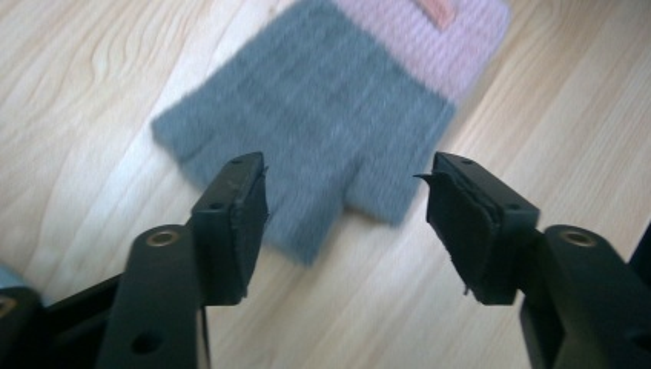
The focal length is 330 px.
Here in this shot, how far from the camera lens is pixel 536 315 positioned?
2.74 inches

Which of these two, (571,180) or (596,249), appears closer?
(596,249)

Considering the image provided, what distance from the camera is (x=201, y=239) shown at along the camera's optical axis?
0.249 feet

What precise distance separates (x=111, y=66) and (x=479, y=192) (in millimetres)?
177

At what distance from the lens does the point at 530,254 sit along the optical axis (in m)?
0.07

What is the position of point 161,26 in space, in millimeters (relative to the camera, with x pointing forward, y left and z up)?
(170, 84, 81)

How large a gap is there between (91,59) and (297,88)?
0.10 m

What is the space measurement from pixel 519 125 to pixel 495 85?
26 mm

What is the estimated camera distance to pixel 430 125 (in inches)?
7.00

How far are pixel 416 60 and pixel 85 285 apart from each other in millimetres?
197

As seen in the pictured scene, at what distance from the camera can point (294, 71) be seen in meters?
0.17

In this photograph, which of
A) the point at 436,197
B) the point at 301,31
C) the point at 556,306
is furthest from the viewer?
the point at 301,31

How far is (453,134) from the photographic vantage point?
0.18m

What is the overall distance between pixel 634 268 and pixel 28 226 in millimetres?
304

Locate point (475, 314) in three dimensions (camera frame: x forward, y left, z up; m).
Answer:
(0.165, -0.075, -0.065)

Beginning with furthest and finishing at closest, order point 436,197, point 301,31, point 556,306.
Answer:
point 301,31 → point 436,197 → point 556,306

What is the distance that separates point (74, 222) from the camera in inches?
5.96

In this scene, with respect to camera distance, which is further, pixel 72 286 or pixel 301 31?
pixel 301 31

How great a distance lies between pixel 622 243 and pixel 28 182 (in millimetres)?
302

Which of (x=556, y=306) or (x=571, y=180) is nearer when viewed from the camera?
(x=556, y=306)

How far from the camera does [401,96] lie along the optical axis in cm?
17.9

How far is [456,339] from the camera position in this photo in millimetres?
163

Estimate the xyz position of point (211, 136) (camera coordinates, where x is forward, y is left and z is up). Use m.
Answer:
(0.159, 0.055, 0.023)
